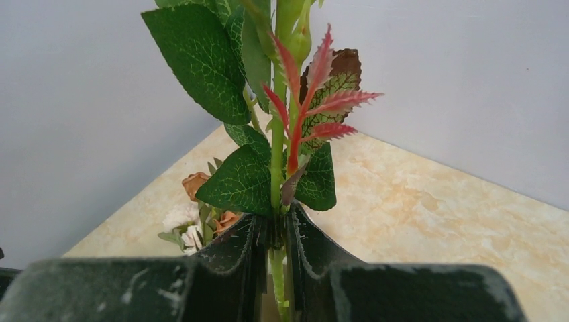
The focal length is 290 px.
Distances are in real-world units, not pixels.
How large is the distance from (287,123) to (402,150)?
0.472 meters

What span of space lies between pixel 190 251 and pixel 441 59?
417 mm

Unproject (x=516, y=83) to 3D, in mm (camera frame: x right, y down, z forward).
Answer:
(270, -92, 333)

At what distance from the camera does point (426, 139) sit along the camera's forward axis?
47.3 centimetres

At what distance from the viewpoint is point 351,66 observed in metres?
0.084

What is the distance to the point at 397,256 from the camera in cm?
39.7

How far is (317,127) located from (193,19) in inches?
1.88

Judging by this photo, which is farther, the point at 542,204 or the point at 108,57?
the point at 108,57

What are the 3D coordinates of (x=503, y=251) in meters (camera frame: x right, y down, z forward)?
(0.284, 0.115, 0.371)

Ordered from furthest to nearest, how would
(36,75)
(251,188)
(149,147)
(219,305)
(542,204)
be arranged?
(149,147)
(36,75)
(542,204)
(251,188)
(219,305)

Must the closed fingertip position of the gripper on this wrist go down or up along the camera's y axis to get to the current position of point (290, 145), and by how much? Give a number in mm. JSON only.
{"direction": "up", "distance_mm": 26}

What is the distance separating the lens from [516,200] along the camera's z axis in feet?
1.350

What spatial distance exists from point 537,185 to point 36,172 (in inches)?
30.95

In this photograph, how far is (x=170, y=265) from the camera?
3.3 cm

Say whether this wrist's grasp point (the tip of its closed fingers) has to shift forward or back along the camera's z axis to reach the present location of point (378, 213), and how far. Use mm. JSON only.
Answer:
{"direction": "forward", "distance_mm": 297}

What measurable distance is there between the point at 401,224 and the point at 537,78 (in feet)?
0.785

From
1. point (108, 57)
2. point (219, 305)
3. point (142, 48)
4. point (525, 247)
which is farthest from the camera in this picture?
point (142, 48)

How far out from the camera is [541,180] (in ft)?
1.267

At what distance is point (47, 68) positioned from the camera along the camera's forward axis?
0.455m

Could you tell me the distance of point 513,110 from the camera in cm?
35.4

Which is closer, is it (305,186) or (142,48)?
(305,186)

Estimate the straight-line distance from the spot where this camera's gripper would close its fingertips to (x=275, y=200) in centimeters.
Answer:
3.6

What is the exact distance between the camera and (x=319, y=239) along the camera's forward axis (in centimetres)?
9.0

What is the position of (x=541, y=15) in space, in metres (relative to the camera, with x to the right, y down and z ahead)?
(0.250, -0.144, 0.280)

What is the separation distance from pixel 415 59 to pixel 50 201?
0.664 m

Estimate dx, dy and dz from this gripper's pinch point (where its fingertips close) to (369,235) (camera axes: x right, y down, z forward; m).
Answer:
(0.128, 0.085, 0.277)

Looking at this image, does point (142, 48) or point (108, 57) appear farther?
point (142, 48)
